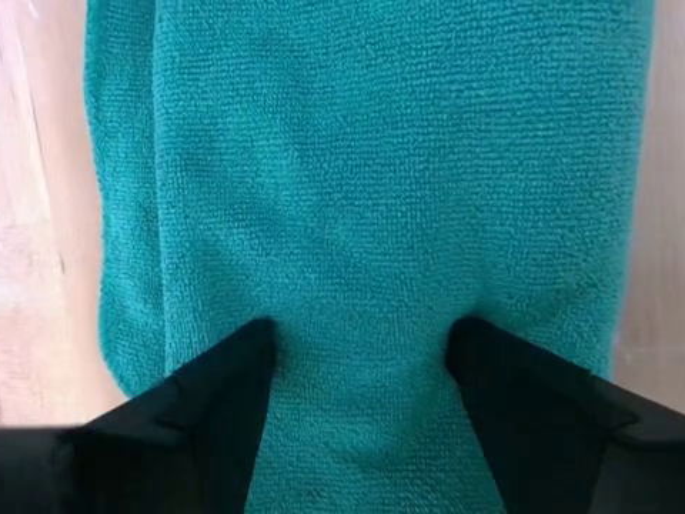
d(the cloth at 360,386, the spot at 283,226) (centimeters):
4.2
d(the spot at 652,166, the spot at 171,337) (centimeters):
11.5
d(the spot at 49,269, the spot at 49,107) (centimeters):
4.5
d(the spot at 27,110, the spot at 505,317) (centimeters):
13.7
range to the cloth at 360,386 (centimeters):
10.8
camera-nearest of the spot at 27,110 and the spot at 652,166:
spot at 652,166
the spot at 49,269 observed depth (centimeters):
12.9
